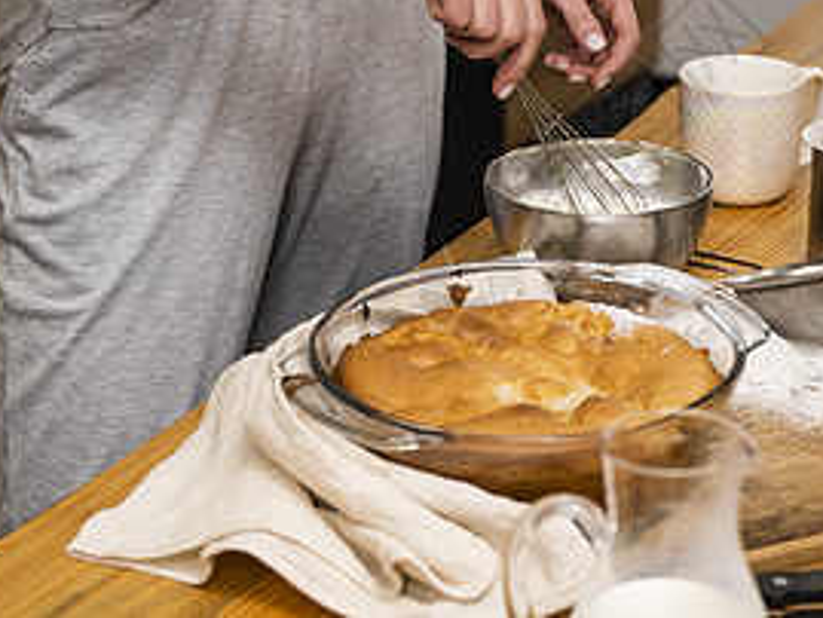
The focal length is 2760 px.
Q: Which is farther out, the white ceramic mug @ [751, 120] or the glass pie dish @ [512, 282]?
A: the white ceramic mug
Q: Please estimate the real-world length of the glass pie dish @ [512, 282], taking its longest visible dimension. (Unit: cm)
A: roughly 27.2 cm
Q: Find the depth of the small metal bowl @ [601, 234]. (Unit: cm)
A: roughly 176.2 cm
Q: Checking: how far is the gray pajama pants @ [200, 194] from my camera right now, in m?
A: roughly 1.966 m
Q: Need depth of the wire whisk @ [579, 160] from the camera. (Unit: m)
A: roughly 1.903 m
